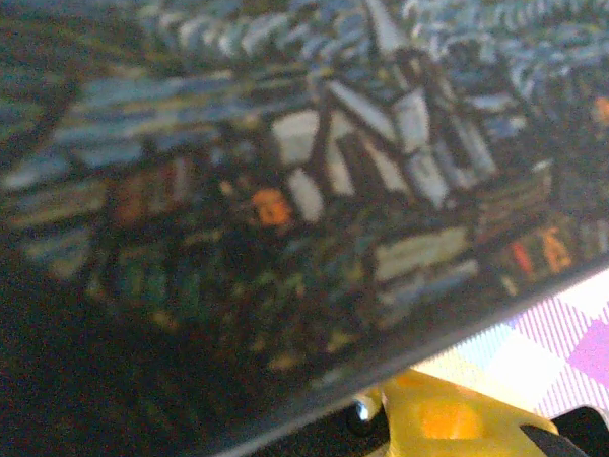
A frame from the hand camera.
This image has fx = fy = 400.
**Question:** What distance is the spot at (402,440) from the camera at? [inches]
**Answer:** Looks like 2.4in.

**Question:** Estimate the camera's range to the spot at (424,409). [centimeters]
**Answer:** Maybe 6.9cm.

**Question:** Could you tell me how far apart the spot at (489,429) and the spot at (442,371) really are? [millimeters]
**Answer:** About 739mm apart.

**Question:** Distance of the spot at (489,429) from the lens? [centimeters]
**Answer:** Its depth is about 6.3cm.

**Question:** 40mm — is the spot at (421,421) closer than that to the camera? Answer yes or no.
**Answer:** No.

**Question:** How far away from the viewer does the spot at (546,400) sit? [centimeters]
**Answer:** 65.1cm, roughly.

